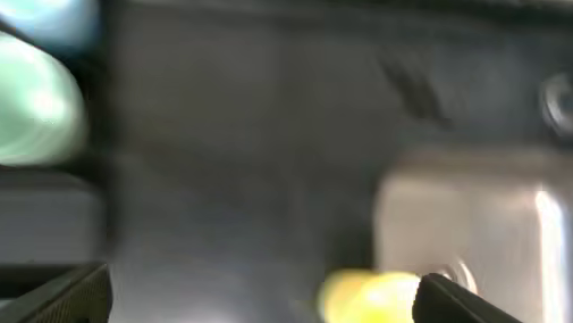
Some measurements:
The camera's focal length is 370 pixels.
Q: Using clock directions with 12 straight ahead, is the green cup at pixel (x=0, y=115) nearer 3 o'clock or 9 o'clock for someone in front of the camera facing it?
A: 3 o'clock
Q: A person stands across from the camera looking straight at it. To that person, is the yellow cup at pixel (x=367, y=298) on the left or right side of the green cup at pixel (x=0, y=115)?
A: Left
